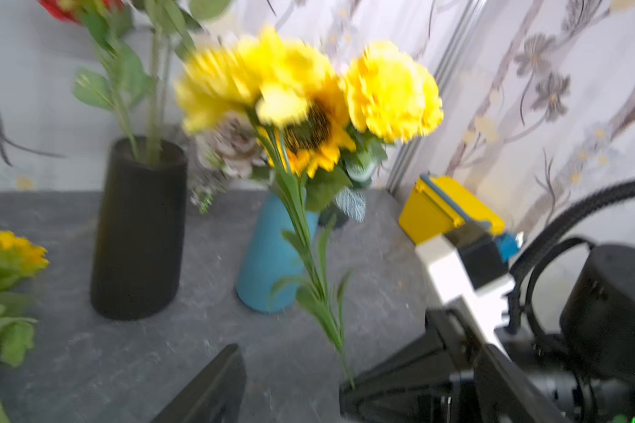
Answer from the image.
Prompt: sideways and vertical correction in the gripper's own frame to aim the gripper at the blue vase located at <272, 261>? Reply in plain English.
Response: The in-plane displacement from the gripper axis to the blue vase located at <272, 261> amounts to 11.7 centimeters left and 19.0 centimeters down.

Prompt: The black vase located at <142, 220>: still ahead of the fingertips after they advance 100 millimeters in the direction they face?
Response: Yes

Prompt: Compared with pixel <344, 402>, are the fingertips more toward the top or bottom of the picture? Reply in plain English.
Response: The fingertips are nearer the top of the picture than pixel <344, 402>.

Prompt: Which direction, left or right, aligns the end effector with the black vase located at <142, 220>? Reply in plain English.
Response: To reach the black vase located at <142, 220>, the hand has to go left.

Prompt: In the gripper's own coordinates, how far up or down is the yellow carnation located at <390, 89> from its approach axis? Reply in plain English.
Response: The gripper's vertical error to the yellow carnation located at <390, 89>, expressed in its own frame, is 4.8 centimeters up.

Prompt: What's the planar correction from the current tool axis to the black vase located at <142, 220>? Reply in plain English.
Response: To center the black vase located at <142, 220> on the tool axis, the gripper moves 22.9 centimeters left and 8.8 centimeters down.

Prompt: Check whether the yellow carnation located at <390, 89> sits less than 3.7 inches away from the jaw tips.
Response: No

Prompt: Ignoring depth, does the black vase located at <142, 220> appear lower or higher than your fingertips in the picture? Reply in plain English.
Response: In the picture, the black vase located at <142, 220> appears higher than the fingertips.

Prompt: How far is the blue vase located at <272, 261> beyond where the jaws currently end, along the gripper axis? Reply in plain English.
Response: The approach depth from the fingertips to the blue vase located at <272, 261> is about 27.3 centimeters.

